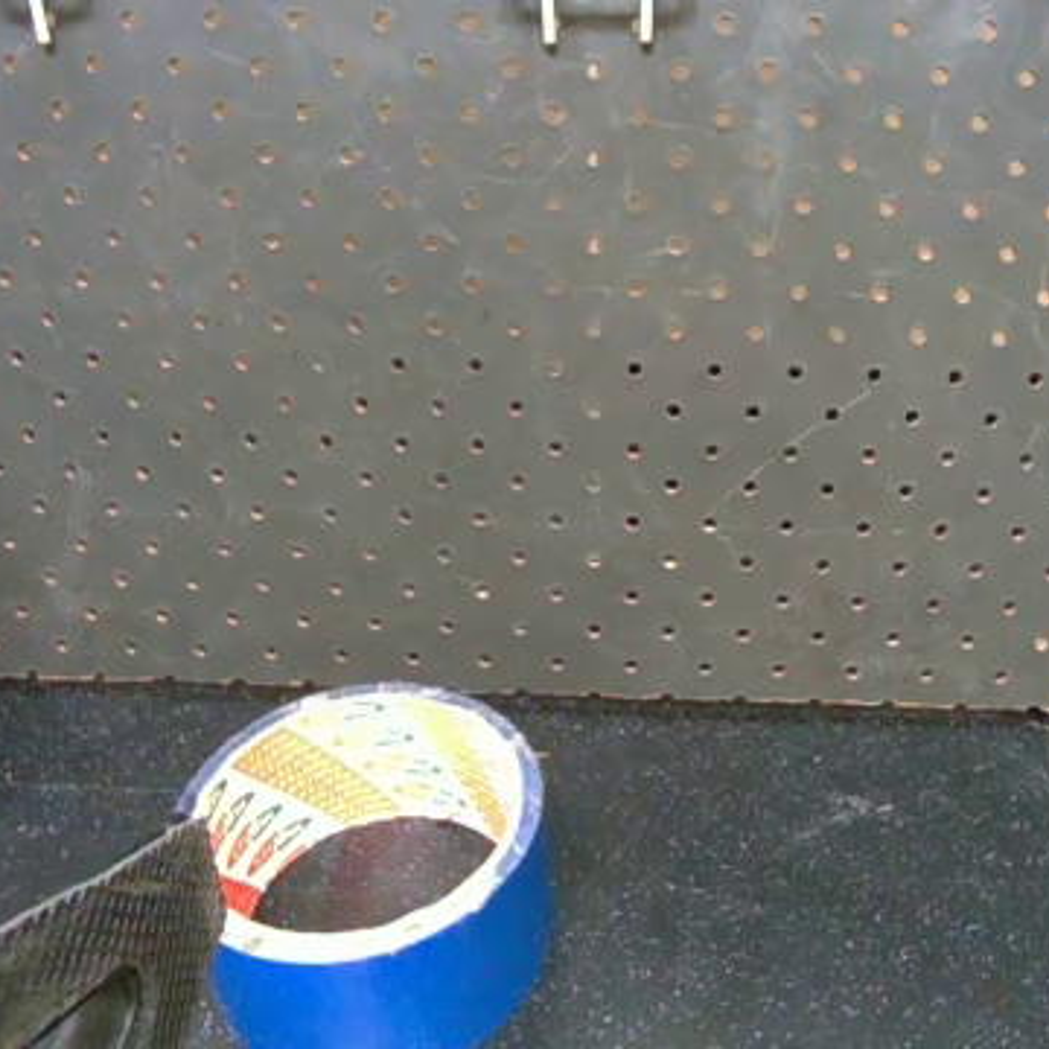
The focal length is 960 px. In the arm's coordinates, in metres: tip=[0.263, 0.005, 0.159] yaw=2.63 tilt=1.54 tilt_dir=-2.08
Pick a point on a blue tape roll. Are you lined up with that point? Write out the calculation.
Blue tape roll: at (365, 849)
Spot straight below the gripper: below the image
Gap right in the image ≈ -0.089 m
Gap up in the image ≈ 0.124 m
Image right, in the arm's axes = (cos(yaw), sin(yaw)) = (cos(2.63), sin(2.63)) = (-0.872, 0.490)
Image up, in the arm's axes = (-sin(yaw), cos(yaw)) = (-0.490, -0.872)
Move = gap right × image right + gap up × image up = -0.089 × (-0.872, 0.490) + 0.124 × (-0.490, -0.872) = (0.017, -0.152) m
Goal = tip + move = (0.263, 0.005) + (0.017, -0.152) = (0.280, -0.147) m
Distance to move = √(0.017² + (-0.152)²) = 0.153 m
Lined up (within 0.02 m)? 0.153 ≥ 0.02, so no
